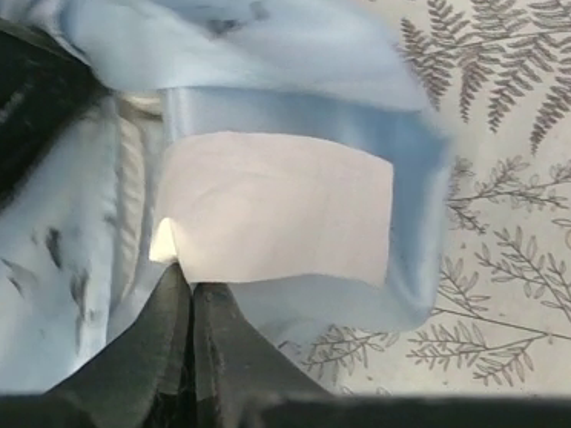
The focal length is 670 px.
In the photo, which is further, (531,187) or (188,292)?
(531,187)

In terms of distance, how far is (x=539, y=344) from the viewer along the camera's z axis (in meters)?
0.28

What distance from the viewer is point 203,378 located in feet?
0.29

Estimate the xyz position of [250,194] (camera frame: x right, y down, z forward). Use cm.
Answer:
(-0.8, -0.4, 14.1)

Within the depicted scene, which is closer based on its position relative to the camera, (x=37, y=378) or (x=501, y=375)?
(x=37, y=378)

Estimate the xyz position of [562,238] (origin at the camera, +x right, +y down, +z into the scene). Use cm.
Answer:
(10.9, 1.0, 28.2)

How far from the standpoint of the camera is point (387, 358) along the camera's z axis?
298mm

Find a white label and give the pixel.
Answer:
[277,207]

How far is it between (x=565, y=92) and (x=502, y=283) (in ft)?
0.27

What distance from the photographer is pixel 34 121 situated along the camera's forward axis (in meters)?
0.20

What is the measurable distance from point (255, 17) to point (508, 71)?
15.0 centimetres

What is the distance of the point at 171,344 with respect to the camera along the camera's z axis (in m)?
0.10

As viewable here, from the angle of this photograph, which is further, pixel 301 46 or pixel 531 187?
pixel 531 187

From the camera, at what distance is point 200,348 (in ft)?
0.32

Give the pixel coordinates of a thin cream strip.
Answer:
[128, 184]

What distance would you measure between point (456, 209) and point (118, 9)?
0.568 feet

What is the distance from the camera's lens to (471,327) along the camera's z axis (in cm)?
28.9

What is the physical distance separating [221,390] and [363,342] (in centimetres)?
23.0

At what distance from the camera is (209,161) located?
0.464 feet
